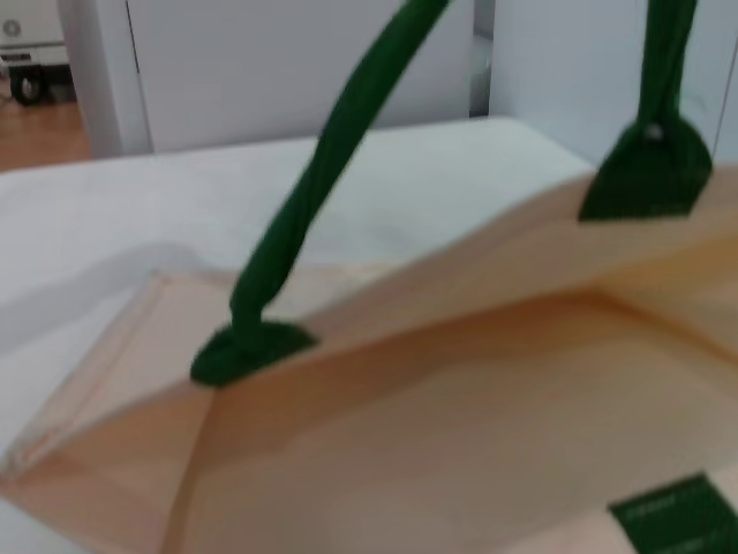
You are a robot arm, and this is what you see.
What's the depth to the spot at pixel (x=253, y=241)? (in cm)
54.5 centimeters.
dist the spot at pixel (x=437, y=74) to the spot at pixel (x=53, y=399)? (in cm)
58.0 centimeters.
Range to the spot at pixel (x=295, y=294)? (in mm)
468 millimeters.
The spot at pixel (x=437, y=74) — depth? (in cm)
81.1 centimeters.
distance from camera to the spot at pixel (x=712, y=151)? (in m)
0.528 meters.
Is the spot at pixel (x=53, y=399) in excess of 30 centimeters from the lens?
Yes.
